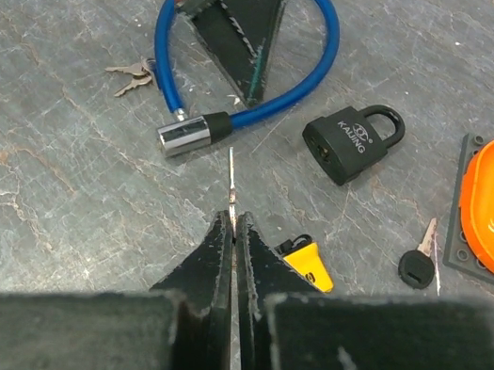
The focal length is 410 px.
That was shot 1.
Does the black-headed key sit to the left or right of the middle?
right
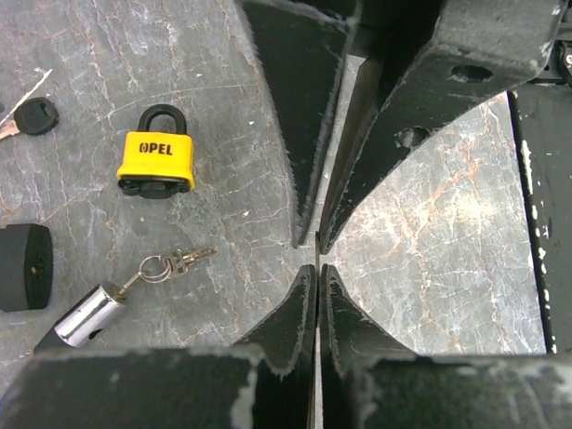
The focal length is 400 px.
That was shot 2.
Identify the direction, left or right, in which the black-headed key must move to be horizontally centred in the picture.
right
